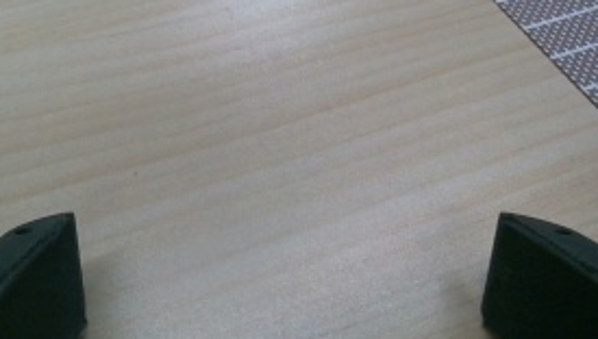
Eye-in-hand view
(1) For this image, is the camera closer to the spot at [368, 172] or not, when compared with the spot at [59, 266]? Answer yes or no.
Solution: No
(2) What's the distance from my viewpoint to the spot at [564, 214] (centimetres)? Tell me briefly.
Solution: Depth: 12.0 cm.
(3) I'm trying to tell which is farther from the camera, the spot at [470, 105] or the spot at [127, 227]. Tell me briefly.
Solution: The spot at [470, 105] is more distant.
(4) Compute the depth of the spot at [512, 181] in camera coordinates. (Unit: centimetres) Tell me briefly.
Solution: About 12.4 cm from the camera.
(5) Depth of the spot at [79, 29] from the viewer (centimetres)? Tell me briefly.
Solution: Its depth is about 13.7 cm.
